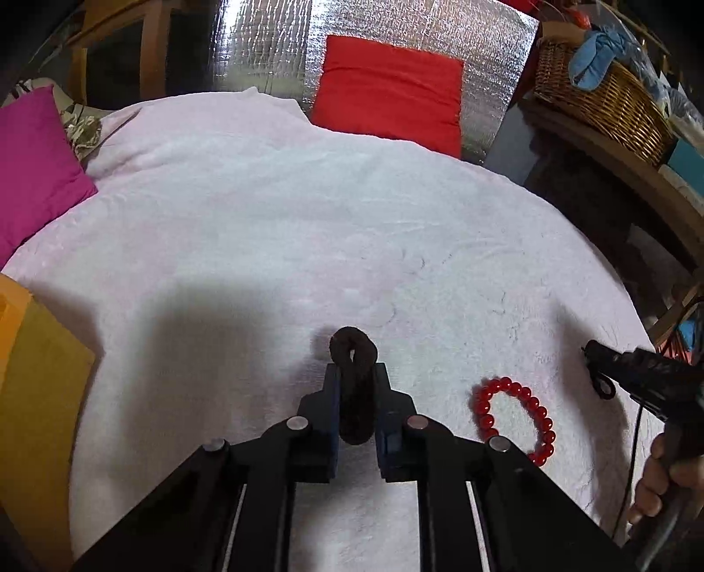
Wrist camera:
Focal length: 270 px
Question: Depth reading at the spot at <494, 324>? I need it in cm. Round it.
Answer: 18 centimetres.

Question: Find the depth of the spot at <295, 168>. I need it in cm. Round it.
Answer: 30 centimetres.

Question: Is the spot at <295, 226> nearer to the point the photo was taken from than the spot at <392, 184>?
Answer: Yes.

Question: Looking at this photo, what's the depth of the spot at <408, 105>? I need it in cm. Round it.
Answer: 54 centimetres.

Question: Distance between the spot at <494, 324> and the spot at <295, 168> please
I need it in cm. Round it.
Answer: 28 centimetres.

